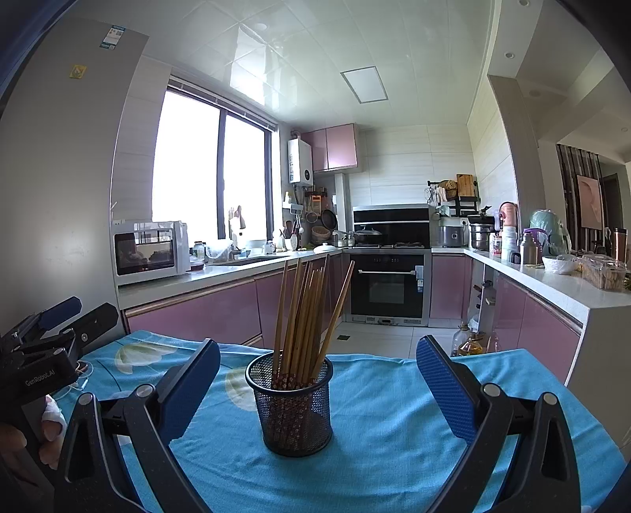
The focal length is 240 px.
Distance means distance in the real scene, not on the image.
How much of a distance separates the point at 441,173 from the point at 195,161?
259.4cm

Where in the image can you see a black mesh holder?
[292,406]

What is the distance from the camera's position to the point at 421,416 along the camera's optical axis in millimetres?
251

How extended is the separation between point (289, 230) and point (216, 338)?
1689 millimetres

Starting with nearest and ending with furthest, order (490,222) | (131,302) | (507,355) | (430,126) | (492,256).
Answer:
(507,355), (131,302), (492,256), (490,222), (430,126)

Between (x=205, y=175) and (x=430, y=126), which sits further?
(x=430, y=126)

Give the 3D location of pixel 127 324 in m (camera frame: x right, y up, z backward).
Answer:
(-0.630, -0.169, -0.611)

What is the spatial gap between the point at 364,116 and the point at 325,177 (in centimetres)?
96.8

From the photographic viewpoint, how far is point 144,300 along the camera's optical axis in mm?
687

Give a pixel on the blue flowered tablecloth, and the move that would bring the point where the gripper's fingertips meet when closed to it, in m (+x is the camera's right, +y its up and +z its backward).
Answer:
[394, 434], offset (0.091, -0.153, -0.099)

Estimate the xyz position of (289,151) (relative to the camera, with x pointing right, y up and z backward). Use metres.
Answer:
(-0.317, 1.404, -2.542)

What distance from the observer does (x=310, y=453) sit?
0.211 m

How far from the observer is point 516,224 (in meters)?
1.226

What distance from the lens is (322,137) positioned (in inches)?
106.22

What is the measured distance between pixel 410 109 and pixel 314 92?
1078 mm

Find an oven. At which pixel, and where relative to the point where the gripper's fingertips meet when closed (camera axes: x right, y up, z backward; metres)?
[388,288], offset (0.729, -0.116, -2.256)

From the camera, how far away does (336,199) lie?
298.6 centimetres

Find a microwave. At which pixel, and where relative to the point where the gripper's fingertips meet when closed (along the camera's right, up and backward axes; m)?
[152, 252], offset (-0.708, 0.124, -0.735)

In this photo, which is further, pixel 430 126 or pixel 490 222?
pixel 430 126

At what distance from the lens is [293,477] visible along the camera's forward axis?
17.8 centimetres

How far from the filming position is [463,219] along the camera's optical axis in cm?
238.2
